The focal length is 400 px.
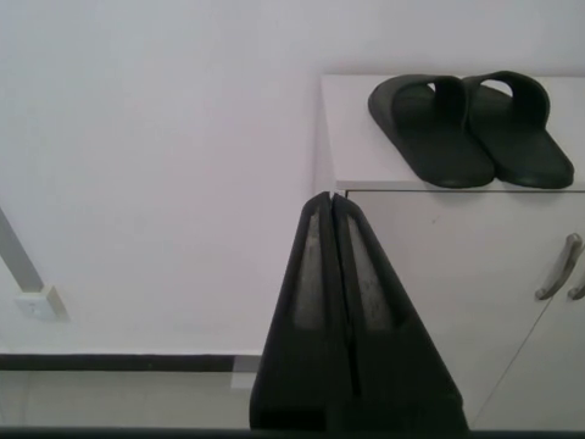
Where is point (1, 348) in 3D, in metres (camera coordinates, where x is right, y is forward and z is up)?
(-0.645, 0.870, -0.285)

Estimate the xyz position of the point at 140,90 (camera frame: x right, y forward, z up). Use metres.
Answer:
(-0.205, 0.535, 0.173)

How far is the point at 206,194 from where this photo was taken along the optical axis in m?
0.635

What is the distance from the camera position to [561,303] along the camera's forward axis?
16.43 inches

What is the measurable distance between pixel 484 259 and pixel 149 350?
0.765 meters

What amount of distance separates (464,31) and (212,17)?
32.1 cm

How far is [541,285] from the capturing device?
40.0 cm

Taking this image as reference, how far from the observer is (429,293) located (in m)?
0.398

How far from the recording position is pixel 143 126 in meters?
0.565

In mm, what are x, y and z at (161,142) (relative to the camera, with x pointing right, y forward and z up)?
(-192, 580, 113)

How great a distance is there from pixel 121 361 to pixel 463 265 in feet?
2.654

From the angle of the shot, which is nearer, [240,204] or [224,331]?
[240,204]

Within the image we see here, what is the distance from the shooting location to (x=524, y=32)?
510 mm

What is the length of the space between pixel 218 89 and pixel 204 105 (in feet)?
0.103

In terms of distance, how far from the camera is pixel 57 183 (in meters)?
0.617

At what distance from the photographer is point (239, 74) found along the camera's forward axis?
0.528 metres

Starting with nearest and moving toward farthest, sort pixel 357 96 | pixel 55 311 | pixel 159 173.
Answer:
pixel 357 96 → pixel 159 173 → pixel 55 311

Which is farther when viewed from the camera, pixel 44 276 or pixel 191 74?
pixel 44 276

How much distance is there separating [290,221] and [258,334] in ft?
1.020

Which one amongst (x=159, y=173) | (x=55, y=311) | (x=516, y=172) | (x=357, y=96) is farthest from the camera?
(x=55, y=311)

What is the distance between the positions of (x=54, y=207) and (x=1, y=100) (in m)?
0.178

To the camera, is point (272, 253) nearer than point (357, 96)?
No

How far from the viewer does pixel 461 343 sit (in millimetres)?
461
